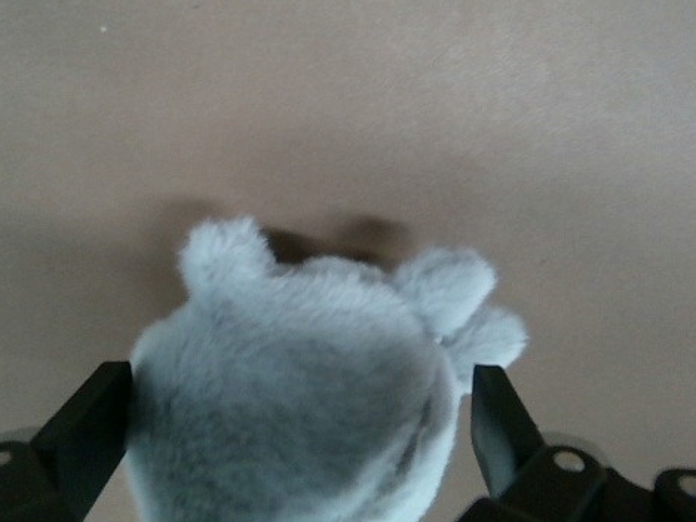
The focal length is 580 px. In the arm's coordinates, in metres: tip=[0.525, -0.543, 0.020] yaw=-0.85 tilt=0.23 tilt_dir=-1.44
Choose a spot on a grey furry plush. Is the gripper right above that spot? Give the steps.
Grey furry plush: at (297, 395)
Going straight down, the gripper lands at: (302, 397)
Error right in the image ≈ -0.004 m
Error up in the image ≈ 0.020 m
Image right, in the arm's axes = (cos(yaw), sin(yaw)) = (cos(-0.85), sin(-0.85)) = (0.660, -0.751)
Image up, in the arm's axes = (-sin(yaw), cos(yaw)) = (0.751, 0.660)
Move = error right × image right + error up × image up = -0.004 × (0.660, -0.751) + 0.020 × (0.751, 0.660) = (0.012, 0.016) m
New position = tip + move = (0.525, -0.543) + (0.012, 0.016) = (0.537, -0.527) m
Distance to move = √(0.012² + 0.016²) = 0.02000 m
Lined up (within 0.02 m)? 0.02000 ≥ 0.02, so no
